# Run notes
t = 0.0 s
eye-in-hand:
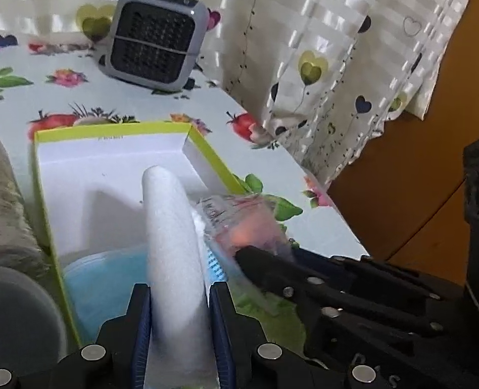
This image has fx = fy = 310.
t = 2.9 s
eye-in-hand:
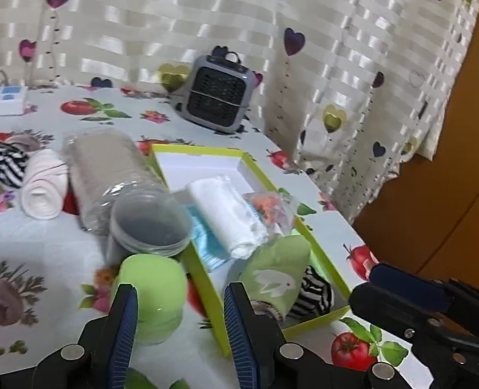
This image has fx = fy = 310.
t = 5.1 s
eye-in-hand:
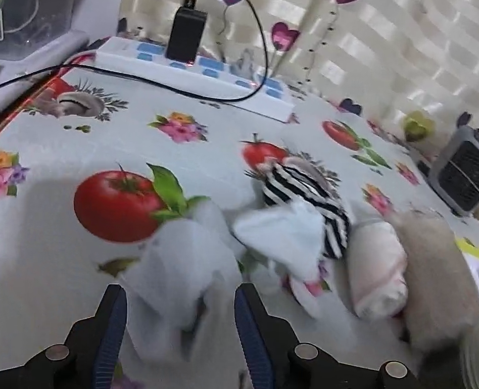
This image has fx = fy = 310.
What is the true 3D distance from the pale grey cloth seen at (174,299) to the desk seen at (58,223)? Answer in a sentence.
The 3D distance between the pale grey cloth seen at (174,299) and the desk seen at (58,223) comes to 10.3 centimeters.
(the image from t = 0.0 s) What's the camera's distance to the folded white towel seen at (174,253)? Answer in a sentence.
The camera's distance to the folded white towel seen at (174,253) comes out to 11.5 centimeters.
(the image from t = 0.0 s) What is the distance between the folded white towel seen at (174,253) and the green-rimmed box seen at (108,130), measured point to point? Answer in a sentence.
The Euclidean distance from the folded white towel seen at (174,253) to the green-rimmed box seen at (108,130) measures 17.8 centimeters.
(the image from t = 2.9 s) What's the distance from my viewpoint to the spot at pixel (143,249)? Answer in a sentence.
The depth of the spot at pixel (143,249) is 22.1 centimeters.
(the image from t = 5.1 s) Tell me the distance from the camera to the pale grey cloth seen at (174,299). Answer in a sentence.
The pale grey cloth seen at (174,299) has a depth from the camera of 13.7 centimeters.
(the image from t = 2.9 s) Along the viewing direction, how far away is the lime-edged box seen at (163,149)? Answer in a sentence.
The camera sees the lime-edged box seen at (163,149) at a depth of 40.8 centimeters.
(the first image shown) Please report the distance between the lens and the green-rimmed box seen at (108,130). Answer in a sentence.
From the look of it, the green-rimmed box seen at (108,130) is 24.8 centimeters from the camera.
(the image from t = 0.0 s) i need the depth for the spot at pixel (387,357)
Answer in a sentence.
The estimated depth of the spot at pixel (387,357) from the camera is 8.4 centimeters.
